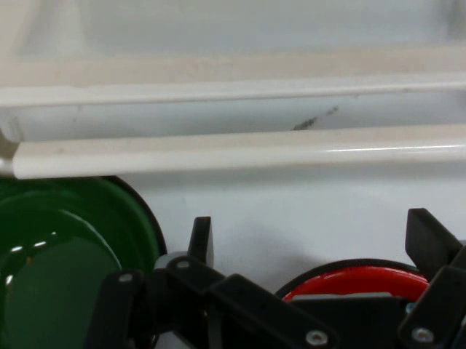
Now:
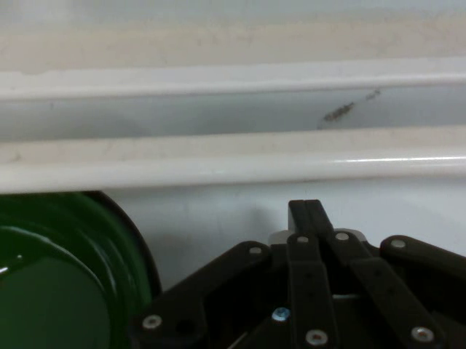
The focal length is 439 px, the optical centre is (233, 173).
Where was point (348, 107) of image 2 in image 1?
[312, 121]
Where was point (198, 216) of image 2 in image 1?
[193, 206]
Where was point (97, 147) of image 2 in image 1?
[120, 143]
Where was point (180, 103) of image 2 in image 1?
[178, 118]
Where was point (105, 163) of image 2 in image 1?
[127, 154]
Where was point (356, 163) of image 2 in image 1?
[309, 153]
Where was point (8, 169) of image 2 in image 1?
[54, 158]
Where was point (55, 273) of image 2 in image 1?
[79, 250]
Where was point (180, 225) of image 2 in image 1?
[178, 213]
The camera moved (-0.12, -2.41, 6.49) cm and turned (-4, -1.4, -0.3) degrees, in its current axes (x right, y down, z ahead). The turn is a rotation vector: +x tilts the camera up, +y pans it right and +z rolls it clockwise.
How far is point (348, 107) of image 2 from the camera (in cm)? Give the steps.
In image 1: (312, 121)
Lens distortion: small
Corrected for the turn = (312, 121) rotated by (4, 1.4, 0.3) degrees = (324, 90)
Parallax in x = 324 - 348 = -24 px
Pixels from centre = 324 - 233 = 91 px
Depth = (focal length · move right - pixels from centre · move ahead) / parallax = (439 · (-0.12) - 91 · 6.49) / (-24) = (-52.68 - 590.59) / (-24) = -643.27 / (-24) = 26.8 cm
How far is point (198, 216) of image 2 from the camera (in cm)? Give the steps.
In image 1: (193, 206)
Lens distortion: small
Corrected for the turn = (193, 206) rotated by (4, 1.4, 0.3) degrees = (204, 175)
Parallax in y = 175 - 216 = -41 px
Pixels from centre = 175 - 173 = 2 px
Depth = (focal length · move down - pixels from centre · move ahead) / parallax = (439 · (-2.41) - 2 · 6.49) / (-41) = (-1057.99 - 12.98) / (-41) = -1070.97 / (-41) = 26.1 cm
